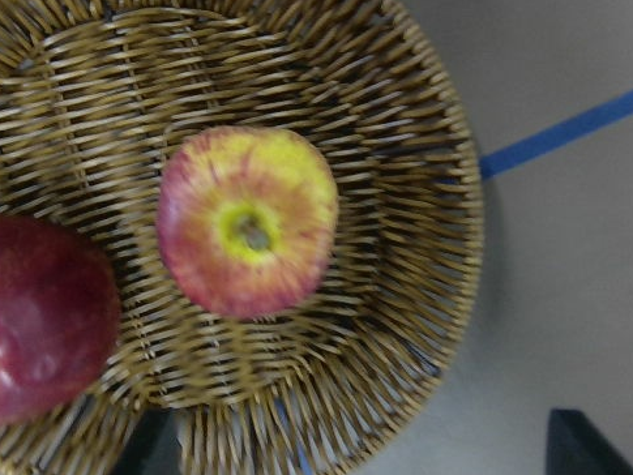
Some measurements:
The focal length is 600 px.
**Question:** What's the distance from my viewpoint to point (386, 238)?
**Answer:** Estimated at 0.267 metres.

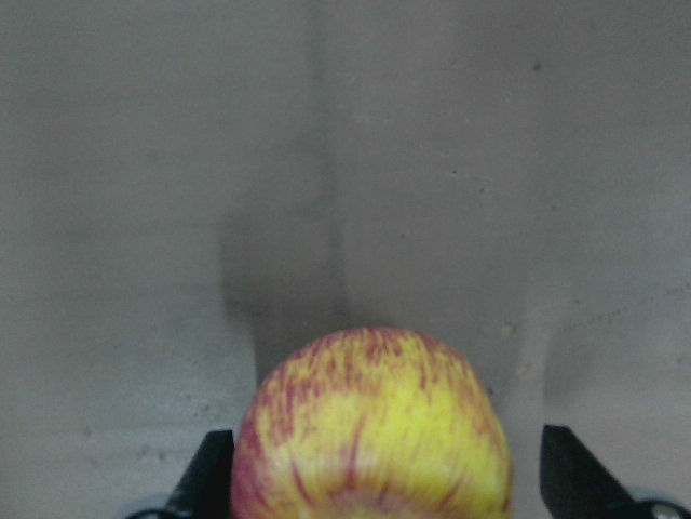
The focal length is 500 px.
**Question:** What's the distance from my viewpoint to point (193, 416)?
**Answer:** Estimated at 0.157 metres.

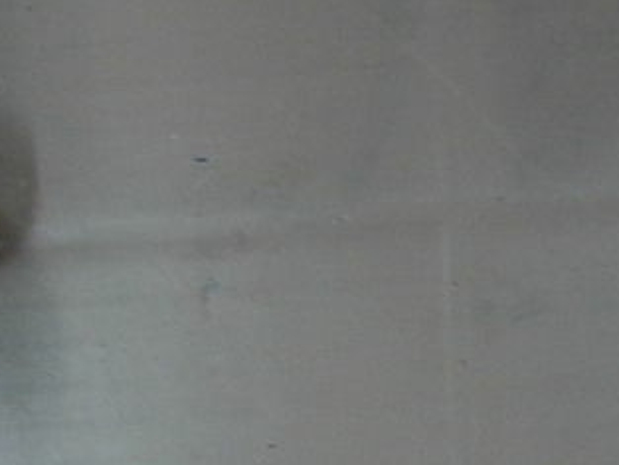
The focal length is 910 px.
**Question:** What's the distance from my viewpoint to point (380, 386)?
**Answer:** Estimated at 0.445 metres.

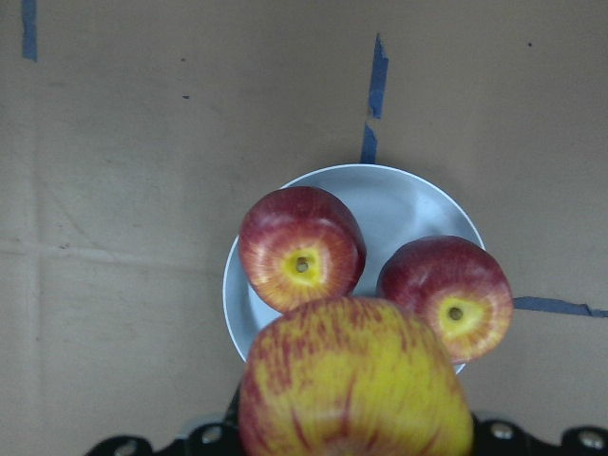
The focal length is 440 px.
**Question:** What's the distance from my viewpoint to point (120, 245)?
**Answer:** Estimated at 0.323 metres.

